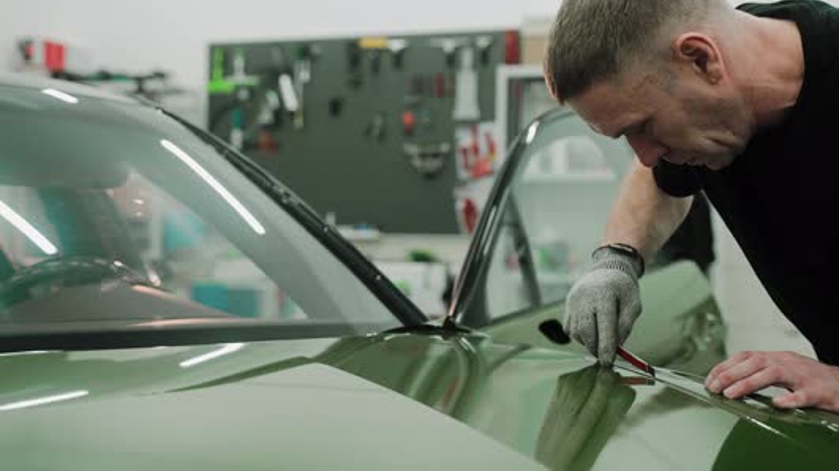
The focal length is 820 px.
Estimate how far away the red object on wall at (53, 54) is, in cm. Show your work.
Endpoints: (54, 41), (54, 71)
Actual size ~ 22.3 cm
Size in pixels = 71 - 41 = 30 px
Distance from the camera = focal length * actual size / size in pixels = 820 * 22.3 / 30 = 609.5 cm
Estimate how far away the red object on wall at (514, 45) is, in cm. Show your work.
Endpoints: (513, 30), (513, 64)
Actual size ~ 22.2 cm
Size in pixels = 64 - 30 = 34 px
Distance from the camera = focal length * actual size / size in pixels = 820 * 22.2 / 34 = 535.4 cm
